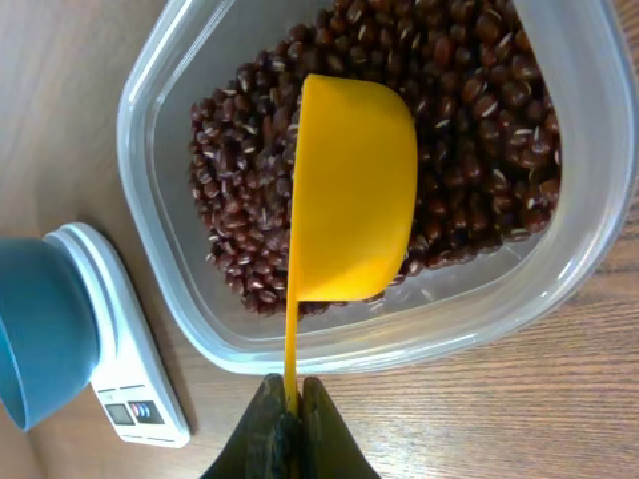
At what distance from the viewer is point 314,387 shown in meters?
0.09

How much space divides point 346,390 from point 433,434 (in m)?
0.05

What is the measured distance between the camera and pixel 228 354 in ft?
0.51

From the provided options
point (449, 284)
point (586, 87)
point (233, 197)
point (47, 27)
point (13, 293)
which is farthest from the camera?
point (47, 27)

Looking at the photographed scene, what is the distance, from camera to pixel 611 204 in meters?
0.07

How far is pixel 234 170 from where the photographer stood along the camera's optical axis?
0.535 ft

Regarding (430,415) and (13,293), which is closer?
(430,415)

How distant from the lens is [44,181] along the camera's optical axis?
1.542ft

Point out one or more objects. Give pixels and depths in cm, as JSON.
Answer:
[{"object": "rounded yellow scoop", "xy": [349, 186], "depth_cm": 10.4}]

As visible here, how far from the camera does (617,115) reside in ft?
0.23

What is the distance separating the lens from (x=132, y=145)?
0.542 feet

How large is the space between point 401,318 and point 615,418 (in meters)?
0.10

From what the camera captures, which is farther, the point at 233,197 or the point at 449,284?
the point at 233,197

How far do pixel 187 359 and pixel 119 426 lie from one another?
17.8 centimetres

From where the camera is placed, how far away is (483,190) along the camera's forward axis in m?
0.12

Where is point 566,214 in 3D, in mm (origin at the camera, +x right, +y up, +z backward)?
(41, 4, -74)

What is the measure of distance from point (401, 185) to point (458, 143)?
0.102 ft

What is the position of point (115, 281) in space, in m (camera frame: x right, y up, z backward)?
(-0.172, -0.035, -0.353)
